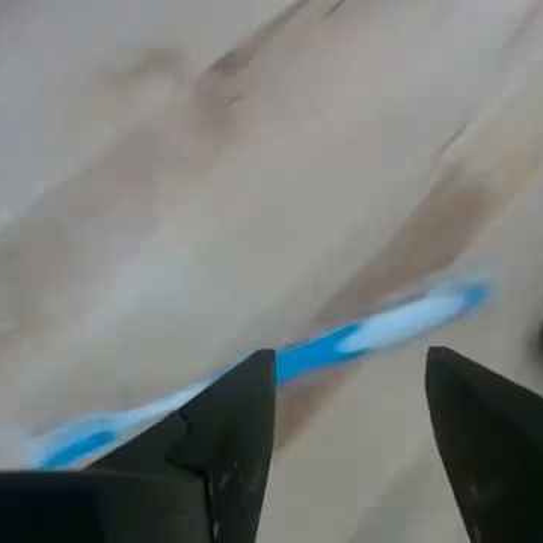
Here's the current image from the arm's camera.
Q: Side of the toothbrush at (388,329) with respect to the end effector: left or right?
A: Right!
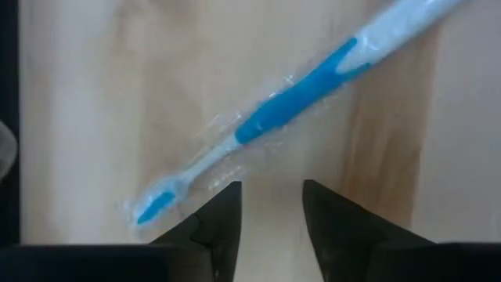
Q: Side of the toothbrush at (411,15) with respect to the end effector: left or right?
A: Right!
